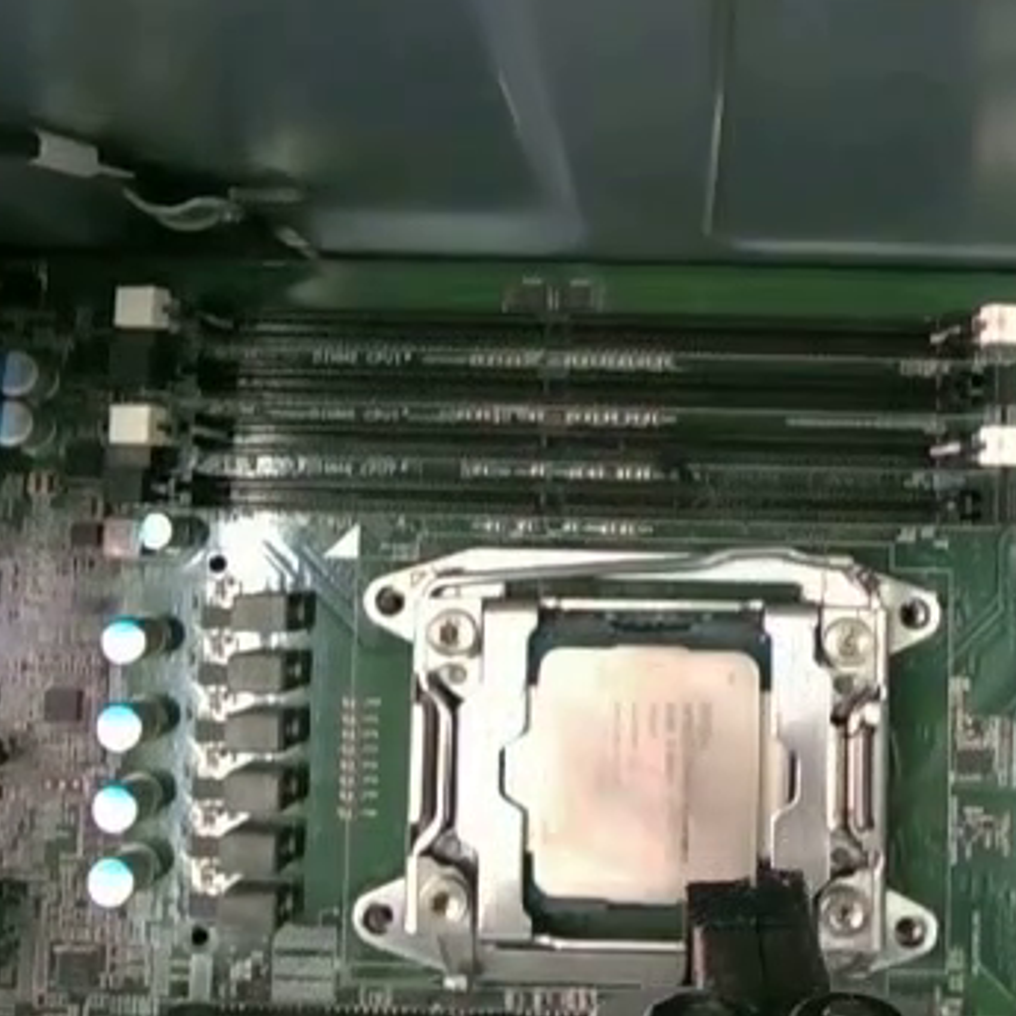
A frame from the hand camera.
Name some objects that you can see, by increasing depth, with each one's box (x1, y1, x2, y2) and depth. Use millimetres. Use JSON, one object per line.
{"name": "cylindrical capacitor", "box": [86, 842, 171, 910], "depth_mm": 199}
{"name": "cylindrical capacitor", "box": [92, 774, 174, 836], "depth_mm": 199}
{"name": "cylindrical capacitor", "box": [95, 694, 180, 756], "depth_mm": 200}
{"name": "cylindrical capacitor", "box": [100, 614, 183, 667], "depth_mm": 201}
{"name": "metal CPU socket bracket", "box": [351, 549, 942, 986], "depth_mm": 201}
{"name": "cylindrical capacitor", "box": [136, 511, 210, 555], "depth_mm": 203}
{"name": "black RAM slot", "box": [224, 313, 969, 360], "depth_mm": 212}
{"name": "black RAM slot", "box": [198, 363, 995, 413], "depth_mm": 212}

